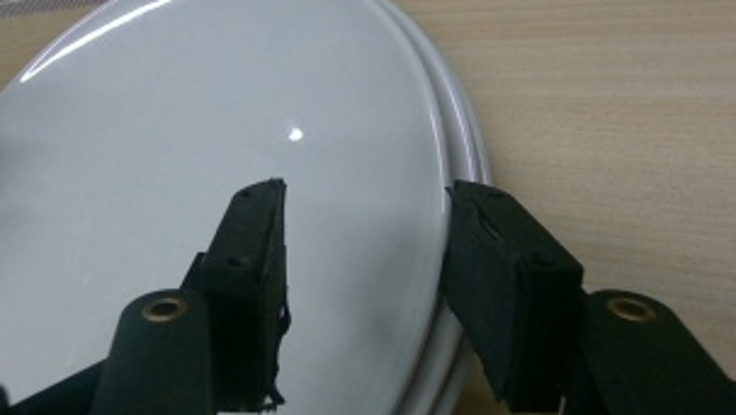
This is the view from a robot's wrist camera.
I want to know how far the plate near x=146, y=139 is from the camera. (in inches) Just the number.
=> 7.3
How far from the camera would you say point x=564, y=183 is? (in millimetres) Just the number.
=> 140
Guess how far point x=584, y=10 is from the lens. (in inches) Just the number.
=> 6.2
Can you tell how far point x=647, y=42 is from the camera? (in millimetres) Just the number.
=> 147
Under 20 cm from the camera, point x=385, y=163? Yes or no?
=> yes
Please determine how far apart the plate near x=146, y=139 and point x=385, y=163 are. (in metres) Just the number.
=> 0.099
